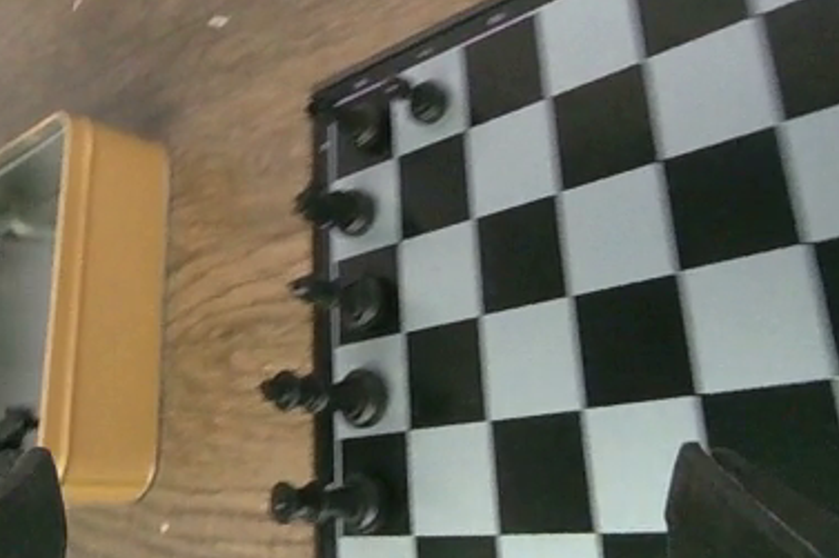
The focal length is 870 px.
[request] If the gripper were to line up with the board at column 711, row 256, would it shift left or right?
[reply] right
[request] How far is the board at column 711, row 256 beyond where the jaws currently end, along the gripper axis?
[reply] 12.2 cm
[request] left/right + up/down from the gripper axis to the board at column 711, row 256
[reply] right: 8.9 cm, then down: 3.8 cm
